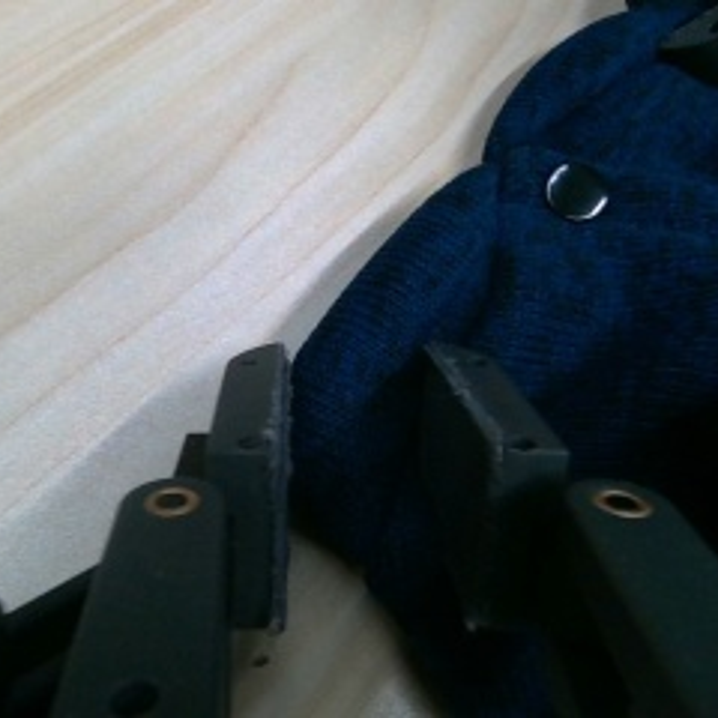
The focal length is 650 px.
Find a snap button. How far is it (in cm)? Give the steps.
Location: (575, 189)
Edge pixels: (545, 191), (608, 191)
Span in pixels = 608 - 545 = 63 px
Actual span ≈ 1.1 cm
Distance from the camera = focal length * actual span / span in pixels = 650 * 1.1 / 63 = 11.3 cm
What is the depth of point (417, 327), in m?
0.097
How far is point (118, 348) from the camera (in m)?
0.116
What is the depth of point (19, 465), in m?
0.105
